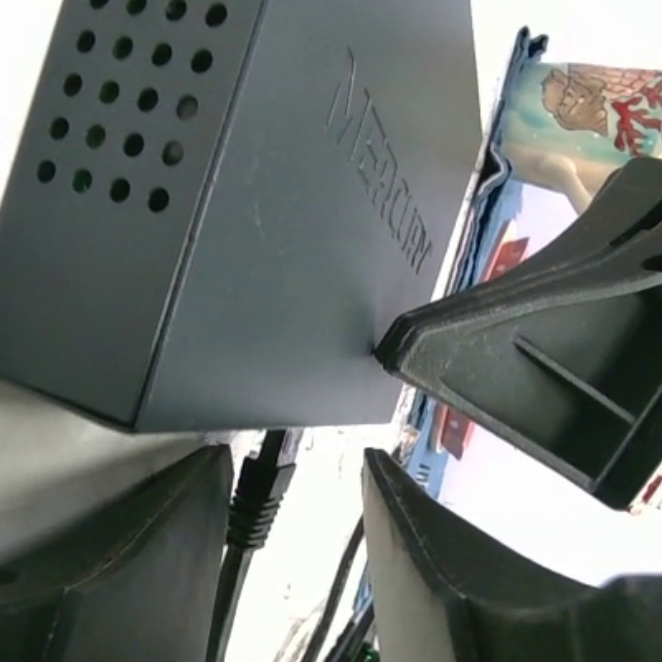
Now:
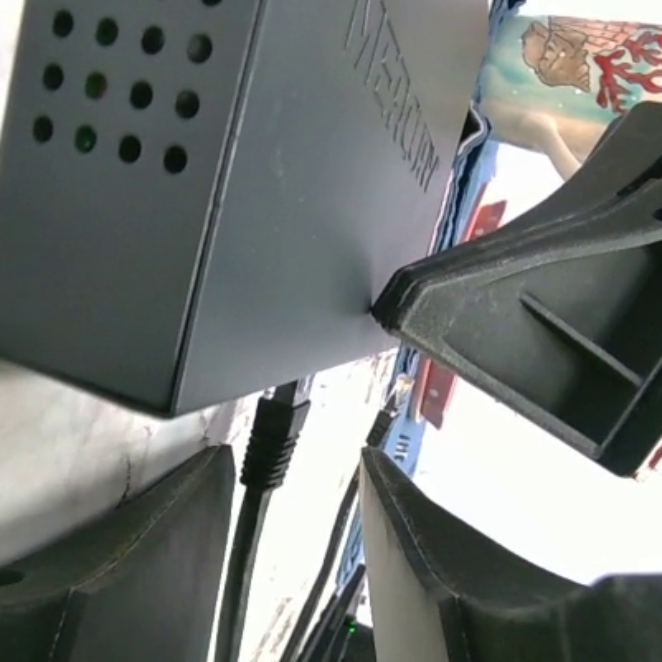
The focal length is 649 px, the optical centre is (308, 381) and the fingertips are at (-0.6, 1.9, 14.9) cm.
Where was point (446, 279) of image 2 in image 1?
[442, 326]
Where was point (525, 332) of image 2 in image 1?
[520, 373]
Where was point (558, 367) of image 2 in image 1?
[554, 405]
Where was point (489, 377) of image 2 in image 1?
[485, 414]
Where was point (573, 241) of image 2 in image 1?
[564, 289]
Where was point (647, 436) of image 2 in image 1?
[641, 471]
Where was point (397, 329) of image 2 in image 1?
[396, 370]
